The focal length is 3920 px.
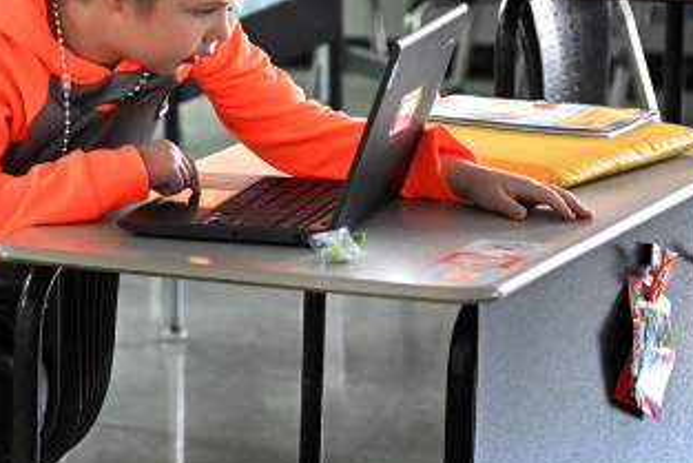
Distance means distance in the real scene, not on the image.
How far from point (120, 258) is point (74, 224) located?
21 centimetres

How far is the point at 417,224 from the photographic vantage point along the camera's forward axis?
11.2 feet

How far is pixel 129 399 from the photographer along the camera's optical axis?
691cm

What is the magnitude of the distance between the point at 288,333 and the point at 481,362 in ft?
14.6

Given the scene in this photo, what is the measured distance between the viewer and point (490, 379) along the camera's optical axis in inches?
129

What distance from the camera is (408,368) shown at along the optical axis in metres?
7.24

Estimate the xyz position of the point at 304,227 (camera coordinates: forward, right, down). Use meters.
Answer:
(3.27, -0.04, 0.00)

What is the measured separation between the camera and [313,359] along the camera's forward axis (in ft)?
14.4

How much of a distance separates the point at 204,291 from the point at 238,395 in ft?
4.13

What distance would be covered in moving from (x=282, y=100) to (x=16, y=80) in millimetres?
438

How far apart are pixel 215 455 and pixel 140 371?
2.78ft

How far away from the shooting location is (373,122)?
3210 mm

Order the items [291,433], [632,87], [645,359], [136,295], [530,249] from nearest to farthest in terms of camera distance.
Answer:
1. [530,249]
2. [645,359]
3. [291,433]
4. [136,295]
5. [632,87]

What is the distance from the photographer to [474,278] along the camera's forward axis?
3032mm

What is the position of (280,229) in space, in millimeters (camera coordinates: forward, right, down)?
(3240, -55, -2)

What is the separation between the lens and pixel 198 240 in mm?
3266

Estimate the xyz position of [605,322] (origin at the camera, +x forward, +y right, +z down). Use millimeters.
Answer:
(3701, 244, 86)

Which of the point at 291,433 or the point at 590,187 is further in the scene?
the point at 291,433

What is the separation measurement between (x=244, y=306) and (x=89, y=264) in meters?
4.88

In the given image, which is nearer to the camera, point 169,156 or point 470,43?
point 169,156

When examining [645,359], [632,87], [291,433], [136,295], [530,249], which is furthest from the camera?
[632,87]

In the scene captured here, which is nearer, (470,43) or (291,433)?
(291,433)

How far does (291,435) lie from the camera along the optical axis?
21.5ft
